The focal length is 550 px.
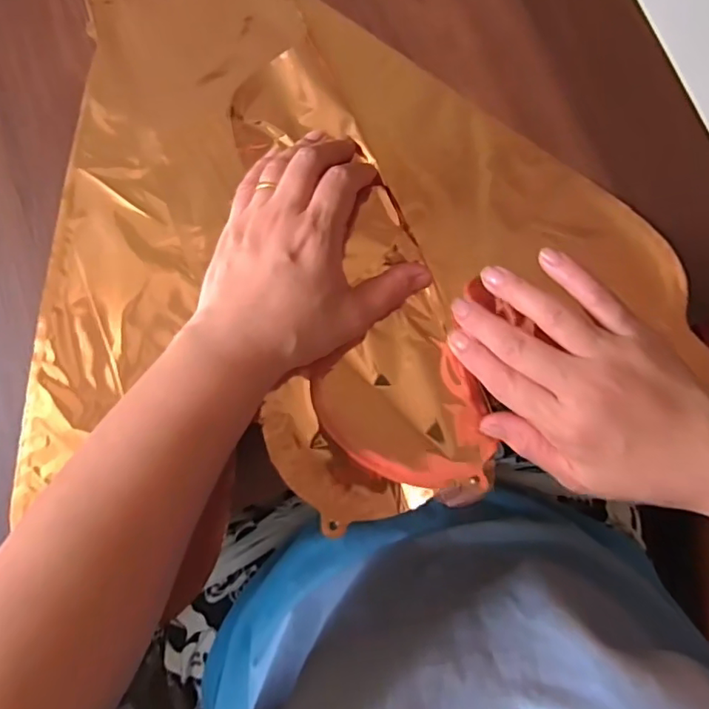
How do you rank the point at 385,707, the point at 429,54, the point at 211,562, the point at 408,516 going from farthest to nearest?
the point at 408,516 > the point at 429,54 > the point at 211,562 > the point at 385,707

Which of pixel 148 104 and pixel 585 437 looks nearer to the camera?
pixel 585 437

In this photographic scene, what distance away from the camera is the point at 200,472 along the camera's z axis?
271mm

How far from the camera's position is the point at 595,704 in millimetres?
222

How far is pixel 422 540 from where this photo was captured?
42.3 cm

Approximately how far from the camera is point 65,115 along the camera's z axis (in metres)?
0.33

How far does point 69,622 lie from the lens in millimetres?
225

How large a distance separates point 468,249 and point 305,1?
19.6 cm

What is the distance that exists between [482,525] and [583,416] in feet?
0.65

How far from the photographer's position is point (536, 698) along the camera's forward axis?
0.778 feet

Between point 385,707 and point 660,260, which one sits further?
point 660,260

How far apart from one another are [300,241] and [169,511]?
142 mm

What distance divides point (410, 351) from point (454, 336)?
0.03m

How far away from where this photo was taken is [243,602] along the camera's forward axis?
0.49 m

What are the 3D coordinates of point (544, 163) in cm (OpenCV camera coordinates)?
(12.1, -12.2, 33.4)

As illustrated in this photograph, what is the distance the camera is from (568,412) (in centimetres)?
27.0

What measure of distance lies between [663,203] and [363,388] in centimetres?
22.1

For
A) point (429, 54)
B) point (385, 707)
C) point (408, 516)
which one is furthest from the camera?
point (408, 516)

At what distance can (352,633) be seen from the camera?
13.52 inches

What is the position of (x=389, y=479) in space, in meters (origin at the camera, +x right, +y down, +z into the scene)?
(0.019, 0.064, 0.302)

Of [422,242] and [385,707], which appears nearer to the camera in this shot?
[385,707]

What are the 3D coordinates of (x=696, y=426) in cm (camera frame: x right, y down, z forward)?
(16.1, 3.2, 26.5)

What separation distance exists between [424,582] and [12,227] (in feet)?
1.13
